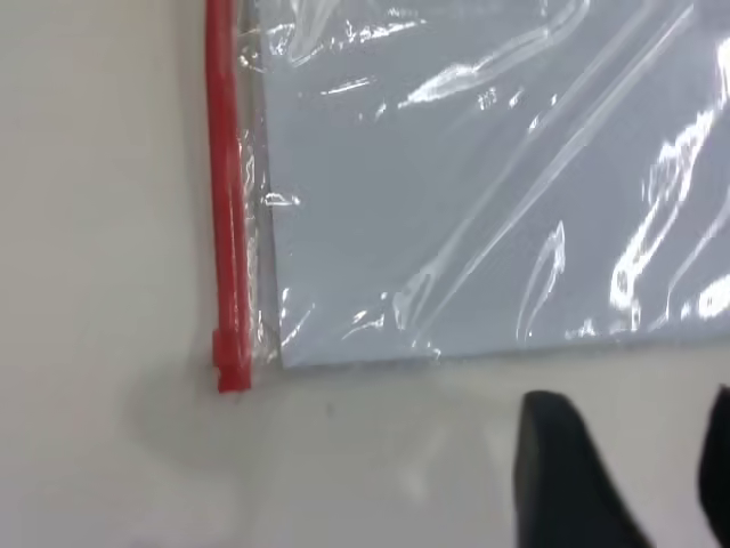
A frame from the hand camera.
Does the spot at pixel (228, 512) appear closer to the camera than the spot at pixel (638, 25) in this picture? Answer in JSON.
Answer: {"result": true}
How much is the distance from the spot at pixel (370, 438) to the spot at pixel (108, 226) (inches)? Round it. Answer in JSON.
Answer: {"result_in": 4}
Find the real distance, not the image one, between the spot at pixel (34, 460) and the spot at pixel (146, 238). I need it in inches. Round it. Answer in JSON.
Answer: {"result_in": 3}
Estimate the camera's range to the spot at pixel (108, 226). I need it in inches. Round it. Answer in JSON.
Answer: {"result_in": 8}
So how far is the spot at pixel (638, 25) from the spot at pixel (341, 440) (inches)? Round it. Answer in JSON.
Answer: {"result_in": 6}
10 inches: is the spot at pixel (146, 238) farther than that from the camera? Answer in JSON.
Answer: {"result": false}
Give me the depth of the spot at pixel (34, 460). I need it in inches. Round it. Answer in JSON.
Answer: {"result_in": 8}
What's the camera's distance to the spot at pixel (370, 438) (inches)? Round it. Answer in JSON.
Answer: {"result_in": 8}
